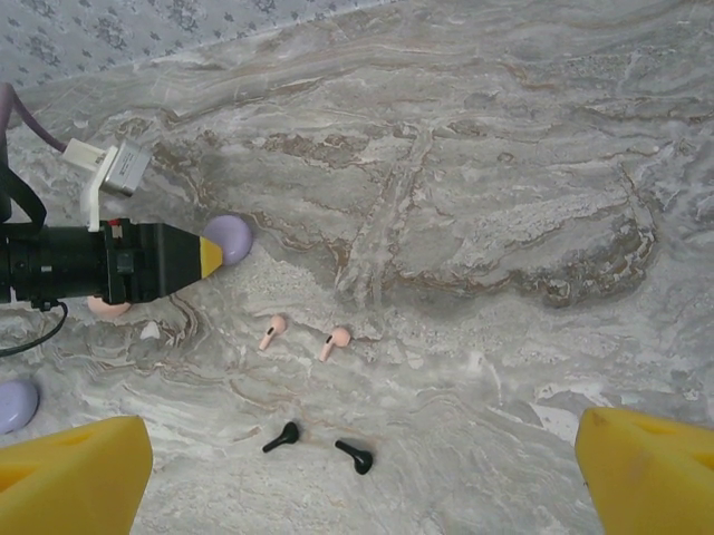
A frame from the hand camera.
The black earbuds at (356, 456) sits 12.5 inches from the camera.
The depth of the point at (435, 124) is 17.4 inches.
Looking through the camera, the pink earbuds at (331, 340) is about 14.1 inches away.
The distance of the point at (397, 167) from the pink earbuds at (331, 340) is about 7.3 inches.
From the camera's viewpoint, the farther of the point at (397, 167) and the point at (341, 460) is the point at (397, 167).
